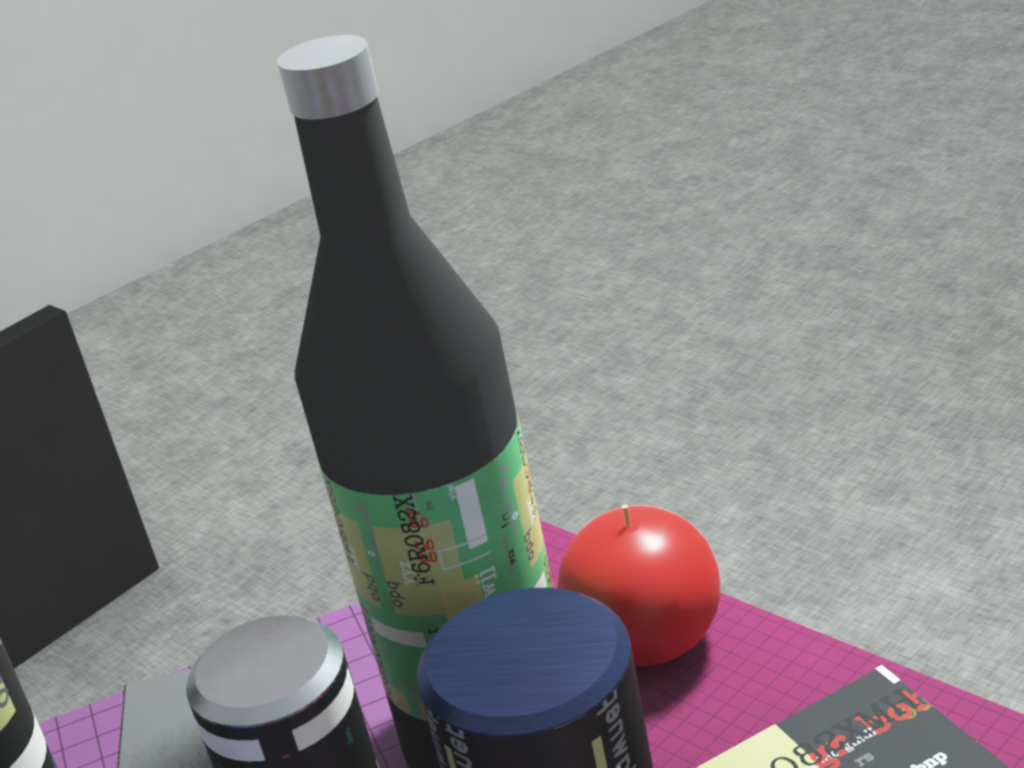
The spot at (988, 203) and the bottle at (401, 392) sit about 248 cm from each other.
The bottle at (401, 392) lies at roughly 56 cm from the camera.
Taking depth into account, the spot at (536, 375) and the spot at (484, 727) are 211 cm apart.
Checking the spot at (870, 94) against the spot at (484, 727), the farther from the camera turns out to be the spot at (870, 94).
